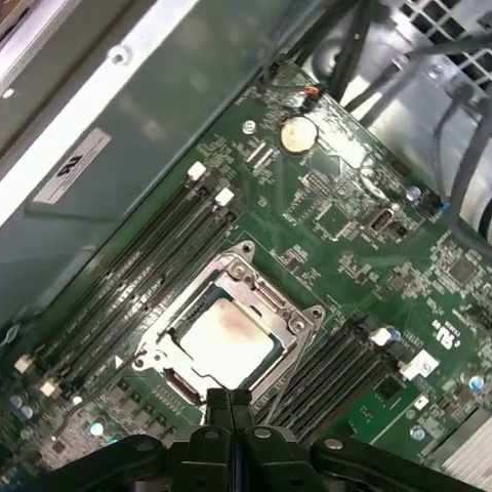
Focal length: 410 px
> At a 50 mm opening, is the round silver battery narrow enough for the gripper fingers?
yes
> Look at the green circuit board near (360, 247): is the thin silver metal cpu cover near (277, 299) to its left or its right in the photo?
left
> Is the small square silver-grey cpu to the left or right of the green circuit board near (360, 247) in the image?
left
